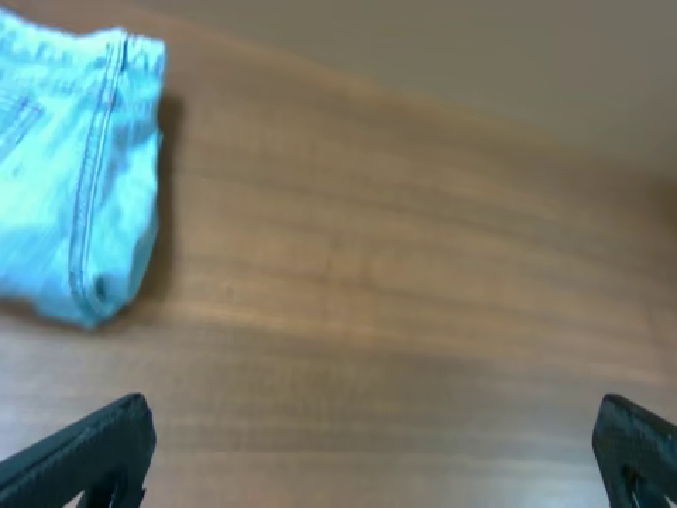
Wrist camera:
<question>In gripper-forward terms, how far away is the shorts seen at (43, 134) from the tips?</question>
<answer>9 inches</answer>
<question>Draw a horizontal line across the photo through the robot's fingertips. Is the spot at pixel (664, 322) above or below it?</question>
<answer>above</answer>
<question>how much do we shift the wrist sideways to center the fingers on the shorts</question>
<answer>left 9 inches</answer>
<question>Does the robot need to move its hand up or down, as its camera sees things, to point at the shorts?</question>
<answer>up</answer>
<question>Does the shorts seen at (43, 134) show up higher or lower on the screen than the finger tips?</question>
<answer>higher</answer>
